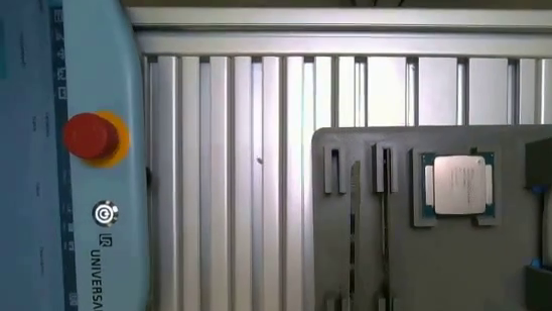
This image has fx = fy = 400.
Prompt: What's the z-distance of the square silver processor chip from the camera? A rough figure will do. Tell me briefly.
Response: Looks like 29cm.

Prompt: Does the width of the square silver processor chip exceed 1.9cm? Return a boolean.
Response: True

